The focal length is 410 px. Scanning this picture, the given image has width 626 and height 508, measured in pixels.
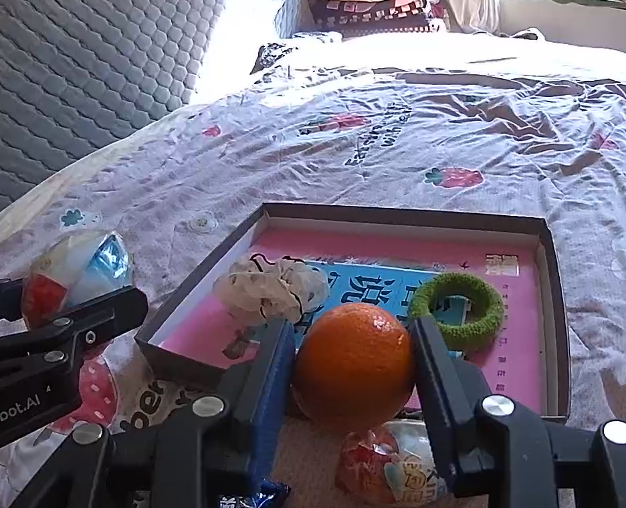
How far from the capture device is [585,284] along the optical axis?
30.5cm

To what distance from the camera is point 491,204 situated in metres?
0.44

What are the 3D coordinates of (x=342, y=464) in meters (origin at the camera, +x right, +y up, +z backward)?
(0.013, -0.109, -0.193)

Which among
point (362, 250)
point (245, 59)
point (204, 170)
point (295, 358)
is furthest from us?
point (245, 59)

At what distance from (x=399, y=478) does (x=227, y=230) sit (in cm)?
35.6

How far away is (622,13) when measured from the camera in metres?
1.80

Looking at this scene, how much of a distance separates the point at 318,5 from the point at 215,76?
36.54 inches

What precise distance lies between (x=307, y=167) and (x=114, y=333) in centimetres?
45.3

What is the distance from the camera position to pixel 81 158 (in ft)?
2.56

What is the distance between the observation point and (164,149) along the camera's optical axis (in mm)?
713

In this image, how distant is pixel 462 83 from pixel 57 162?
89.6cm

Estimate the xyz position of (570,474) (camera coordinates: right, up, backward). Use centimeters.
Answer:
(4.7, -4.3, -5.9)

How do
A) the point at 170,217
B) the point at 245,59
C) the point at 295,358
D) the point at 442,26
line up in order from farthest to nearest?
the point at 442,26, the point at 245,59, the point at 170,217, the point at 295,358

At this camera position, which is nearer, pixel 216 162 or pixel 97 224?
pixel 97 224

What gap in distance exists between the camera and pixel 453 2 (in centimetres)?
208.9

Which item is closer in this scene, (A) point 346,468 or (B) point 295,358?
(B) point 295,358

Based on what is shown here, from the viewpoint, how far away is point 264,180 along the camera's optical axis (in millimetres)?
544

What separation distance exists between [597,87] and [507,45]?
2.184 ft

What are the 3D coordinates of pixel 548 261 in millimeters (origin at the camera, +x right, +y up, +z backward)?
(202, -9, -313)

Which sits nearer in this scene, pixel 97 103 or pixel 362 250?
pixel 362 250

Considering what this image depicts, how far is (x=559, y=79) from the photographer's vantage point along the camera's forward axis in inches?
29.36

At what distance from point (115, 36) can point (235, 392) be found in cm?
103.0

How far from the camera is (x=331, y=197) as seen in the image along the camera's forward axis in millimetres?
512
